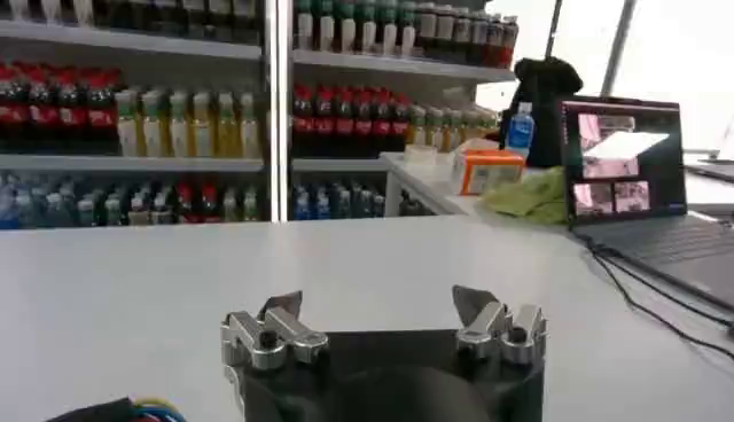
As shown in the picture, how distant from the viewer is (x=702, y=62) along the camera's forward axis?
8.005 ft

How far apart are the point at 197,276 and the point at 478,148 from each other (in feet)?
2.24

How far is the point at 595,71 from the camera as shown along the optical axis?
2.25 m

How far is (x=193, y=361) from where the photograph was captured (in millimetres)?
314

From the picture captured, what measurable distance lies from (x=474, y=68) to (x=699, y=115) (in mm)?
2230

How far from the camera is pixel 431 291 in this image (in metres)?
0.45

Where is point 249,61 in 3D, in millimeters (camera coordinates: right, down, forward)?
(-491, -628, 1516)

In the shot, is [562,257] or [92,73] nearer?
[562,257]

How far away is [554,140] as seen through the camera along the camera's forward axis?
47.34 inches

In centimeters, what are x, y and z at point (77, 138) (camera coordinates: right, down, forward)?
(-89.5, -24.2, 114.1)

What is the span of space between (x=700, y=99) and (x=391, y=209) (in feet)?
8.59

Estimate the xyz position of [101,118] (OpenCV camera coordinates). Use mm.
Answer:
(-815, -299, 1132)

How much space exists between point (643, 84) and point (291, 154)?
232.8 centimetres

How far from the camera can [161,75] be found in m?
1.43

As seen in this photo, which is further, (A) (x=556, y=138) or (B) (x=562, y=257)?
(A) (x=556, y=138)

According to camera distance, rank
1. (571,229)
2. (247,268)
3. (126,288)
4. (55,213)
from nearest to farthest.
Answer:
1. (126,288)
2. (247,268)
3. (571,229)
4. (55,213)

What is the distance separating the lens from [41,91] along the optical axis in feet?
3.53

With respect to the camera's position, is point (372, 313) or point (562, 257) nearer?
point (372, 313)

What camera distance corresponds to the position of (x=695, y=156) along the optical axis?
2.73 meters

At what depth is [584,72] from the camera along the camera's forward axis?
7.300 feet

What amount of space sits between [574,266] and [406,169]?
1.922 feet

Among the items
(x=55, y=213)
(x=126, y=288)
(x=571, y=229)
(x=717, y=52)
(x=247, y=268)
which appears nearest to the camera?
(x=126, y=288)

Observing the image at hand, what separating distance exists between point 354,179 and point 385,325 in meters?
1.24
